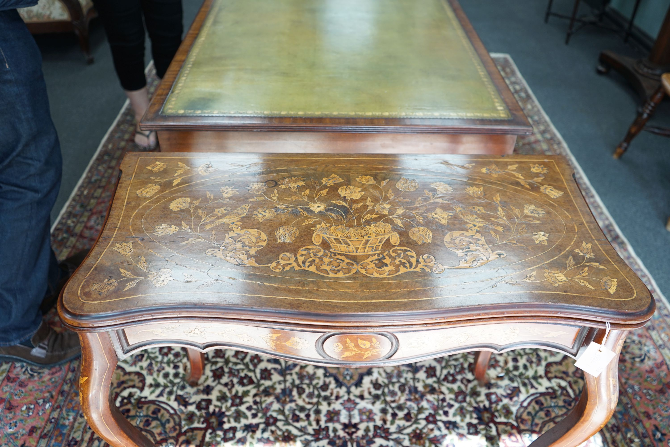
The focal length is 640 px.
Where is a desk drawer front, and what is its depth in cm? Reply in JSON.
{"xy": [353, 341], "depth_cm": 100.6}
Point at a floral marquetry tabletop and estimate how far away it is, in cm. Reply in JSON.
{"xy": [351, 241], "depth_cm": 105.9}
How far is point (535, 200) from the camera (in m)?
1.154
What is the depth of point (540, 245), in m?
1.059
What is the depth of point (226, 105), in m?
1.414
